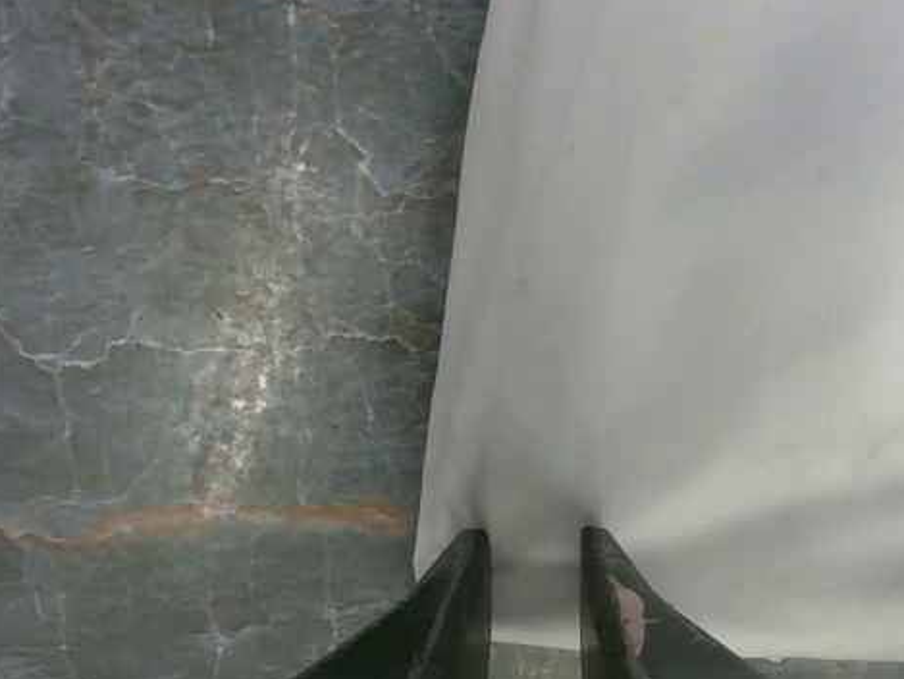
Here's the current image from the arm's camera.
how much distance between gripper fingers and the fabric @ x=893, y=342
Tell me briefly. Distance from the fingertips to the fabric: 7.2 cm.
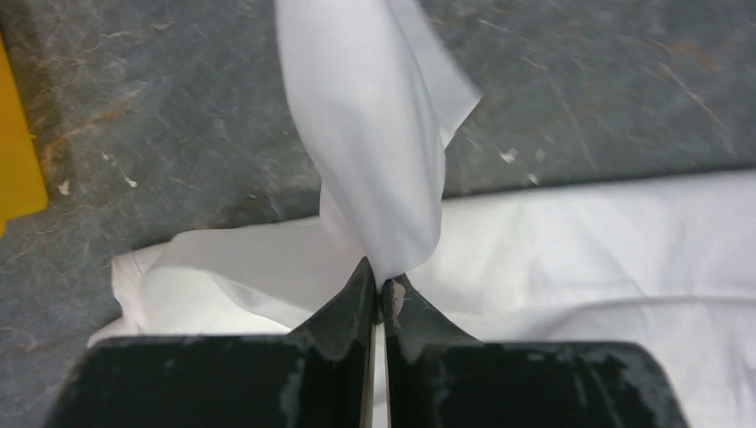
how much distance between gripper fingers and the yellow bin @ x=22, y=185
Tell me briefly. Distance from the fingertips to the yellow bin: 25.5 cm.
